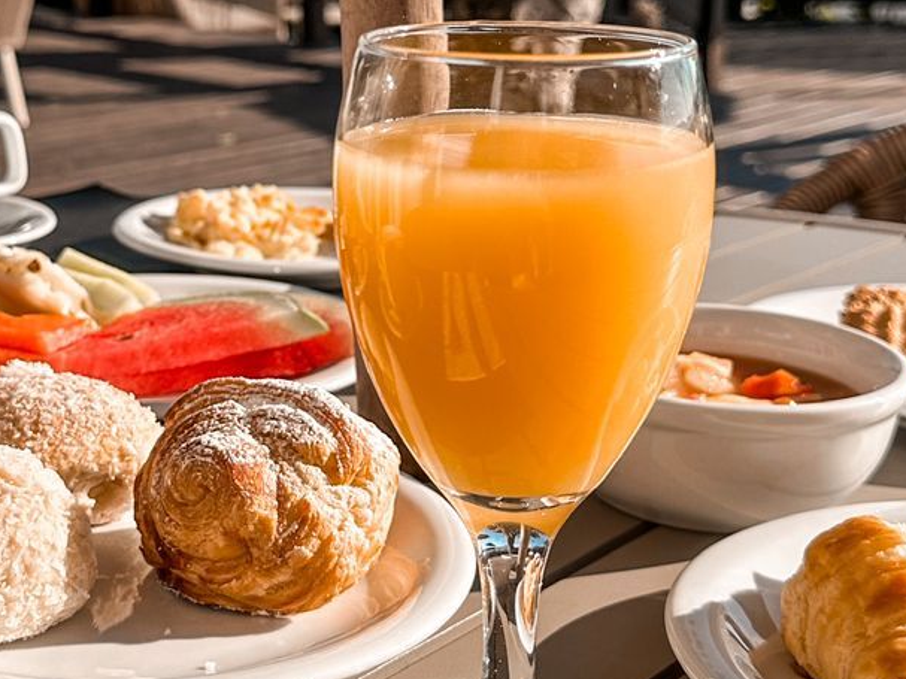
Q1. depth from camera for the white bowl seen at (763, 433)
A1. about 21.7 in

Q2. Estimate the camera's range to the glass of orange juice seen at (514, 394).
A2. about 17.0 in

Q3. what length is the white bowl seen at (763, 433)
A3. about 3.8 in

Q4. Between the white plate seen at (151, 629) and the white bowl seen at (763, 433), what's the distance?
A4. about 7.2 in

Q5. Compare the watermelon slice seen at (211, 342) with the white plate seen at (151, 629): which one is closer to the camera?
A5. the white plate

